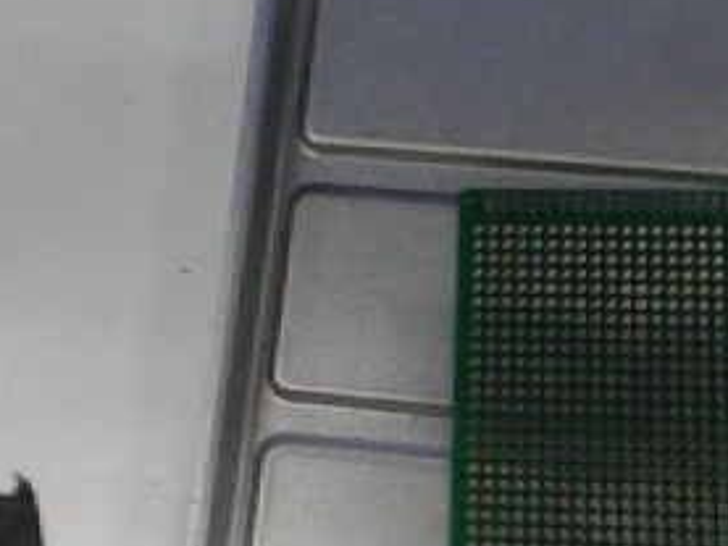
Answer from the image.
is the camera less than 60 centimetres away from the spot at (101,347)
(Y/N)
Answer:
Y.
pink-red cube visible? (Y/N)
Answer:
N.
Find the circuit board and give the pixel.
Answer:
(634,431)
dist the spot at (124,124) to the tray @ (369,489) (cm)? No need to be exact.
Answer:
About 8 centimetres apart.
